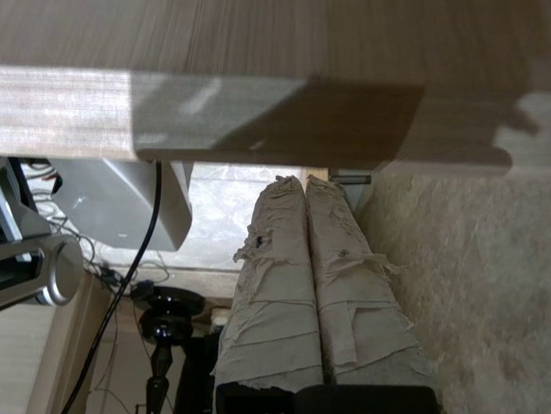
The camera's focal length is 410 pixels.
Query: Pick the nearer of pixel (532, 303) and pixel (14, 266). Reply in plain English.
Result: Of pixel (532, 303) and pixel (14, 266), the camera is closer to pixel (532, 303).
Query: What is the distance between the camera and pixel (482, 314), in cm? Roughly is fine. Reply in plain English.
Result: From the lens, pixel (482, 314) is about 41 centimeters away.
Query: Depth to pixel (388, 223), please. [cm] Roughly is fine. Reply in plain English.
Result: From where the picture was taken, pixel (388, 223) is about 74 centimeters away.
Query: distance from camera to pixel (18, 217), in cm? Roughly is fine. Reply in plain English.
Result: Pixel (18, 217) sits 59 centimeters from the camera.
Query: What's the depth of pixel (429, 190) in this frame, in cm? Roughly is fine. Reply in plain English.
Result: In this image, the depth of pixel (429, 190) is roughly 57 centimeters.
